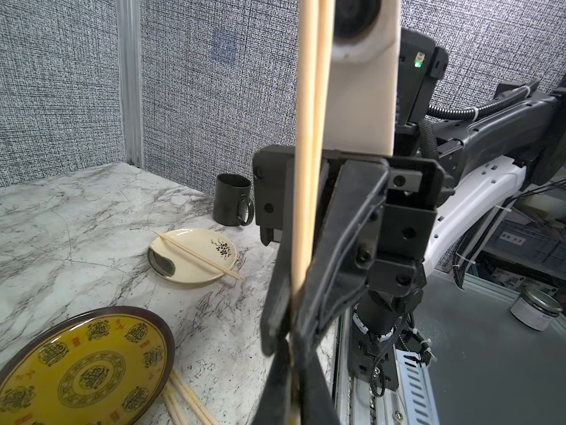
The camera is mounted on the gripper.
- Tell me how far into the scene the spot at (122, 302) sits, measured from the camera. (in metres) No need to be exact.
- Roughly 0.33 metres.
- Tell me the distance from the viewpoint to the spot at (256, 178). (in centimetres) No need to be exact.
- Roughly 13 centimetres.
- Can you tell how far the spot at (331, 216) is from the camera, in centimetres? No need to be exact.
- Roughly 10 centimetres.
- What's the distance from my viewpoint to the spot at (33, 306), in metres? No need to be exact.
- Roughly 0.30 metres.
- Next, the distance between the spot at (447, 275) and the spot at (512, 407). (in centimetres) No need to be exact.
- Roughly 31 centimetres.
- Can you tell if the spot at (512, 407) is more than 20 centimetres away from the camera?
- Yes.
